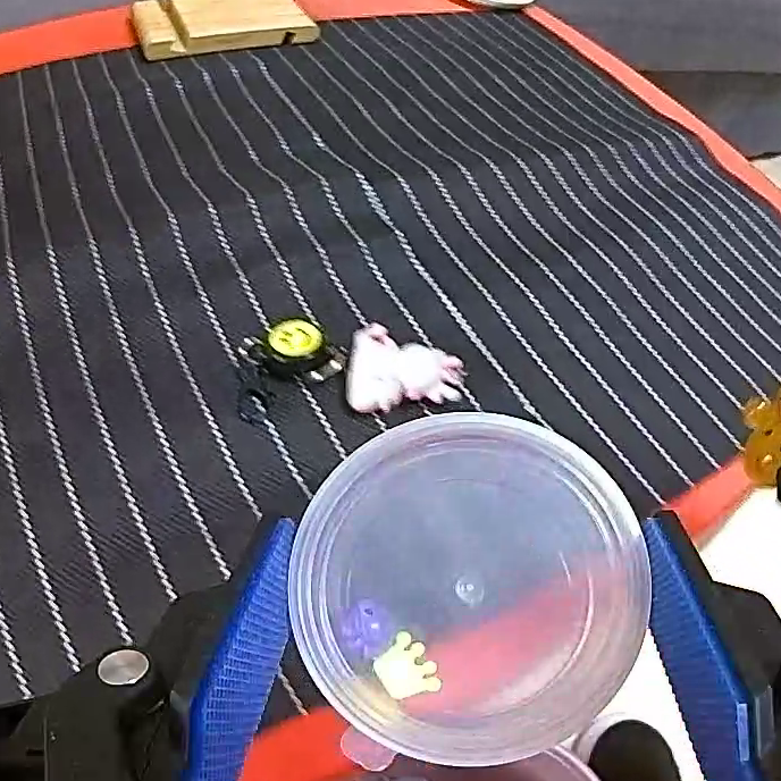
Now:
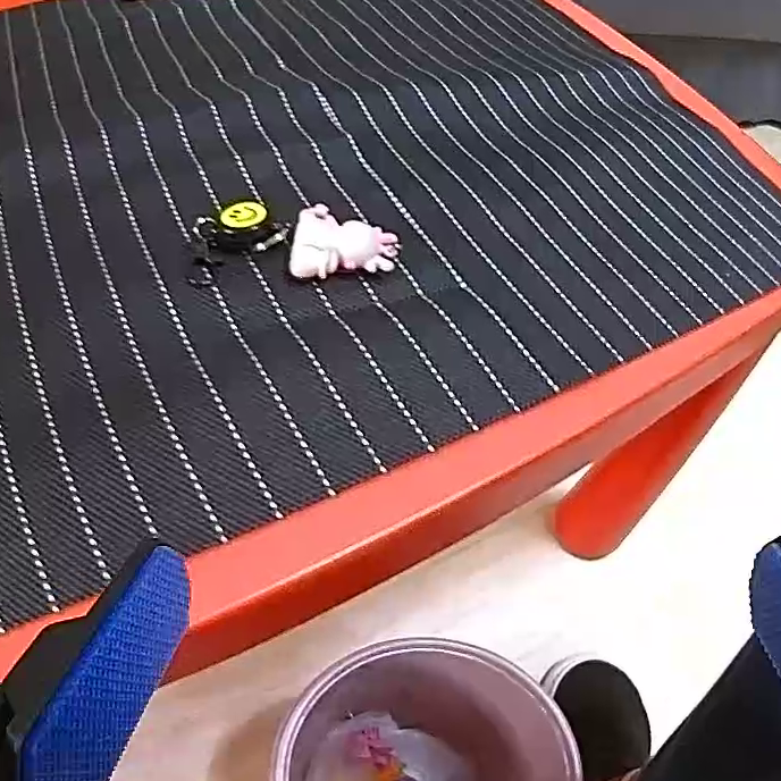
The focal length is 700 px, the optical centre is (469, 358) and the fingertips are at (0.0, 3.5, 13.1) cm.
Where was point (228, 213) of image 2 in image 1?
[278, 336]
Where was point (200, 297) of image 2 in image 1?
[253, 434]
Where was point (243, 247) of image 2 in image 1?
[295, 374]
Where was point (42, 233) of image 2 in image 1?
[73, 350]
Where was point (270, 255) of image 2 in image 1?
[327, 386]
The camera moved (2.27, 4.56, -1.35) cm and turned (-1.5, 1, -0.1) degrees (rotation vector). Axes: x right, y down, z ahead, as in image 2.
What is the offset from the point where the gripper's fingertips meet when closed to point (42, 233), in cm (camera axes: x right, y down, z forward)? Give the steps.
Same point in image 1: (73, 350)
Lens distortion: too large to triangulate
Depth ≈ 26.1 cm
Right of the camera ≈ -18.6 cm
Down from the camera ≈ -5.5 cm
From the fingertips = (right, down, depth) - fingertips = (-18.6, -5.5, 26.1) - (0.0, 3.5, 13.1) = (-18.6, -9.0, 13.0) cm
Would closing now pinch that exact spot? no
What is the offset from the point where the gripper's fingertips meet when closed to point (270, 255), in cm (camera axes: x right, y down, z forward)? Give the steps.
Same point in image 1: (327, 386)
Lens distortion: small
Corrected for the turn = (327, 386) rotated by (1.5, -1, 0.1) degrees = (314, 367)
Shift in y = 367 - 255 = 112 px
Pixels from centre = 367 - 358 = 9 px
Depth = (focal length × move down - pixels from centre × move ahead) / shift = (700 × 4.56 - 9 × (-1.35)) / 112 = (3192 - (-12.15)) / 112 = 3204.15 / 112 = 28.6 cm
Right of the camera ≈ -8.4 cm
Down from the camera ≈ -4.3 cm
From the fingertips = (right, down, depth) - fingertips = (-8.4, -4.3, 28.6) - (0.0, 3.5, 13.1) = (-8.4, -7.8, 15.5) cm
Would closing now pinch that exact spot? no
